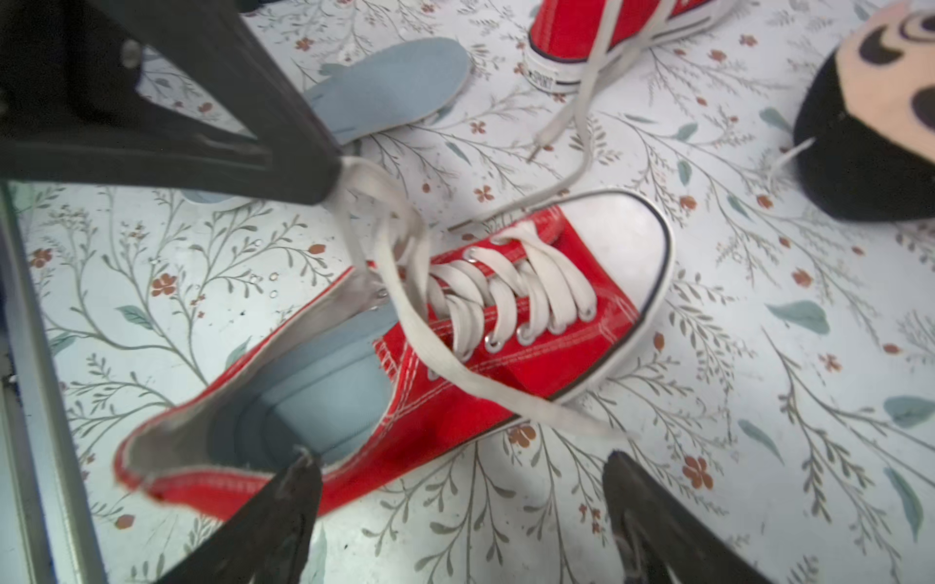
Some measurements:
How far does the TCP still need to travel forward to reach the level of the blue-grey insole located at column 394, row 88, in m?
0.251m
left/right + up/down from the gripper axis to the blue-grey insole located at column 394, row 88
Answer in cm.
Left by 6.1cm, up by 10.4cm
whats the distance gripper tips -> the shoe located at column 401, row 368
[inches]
1.7in
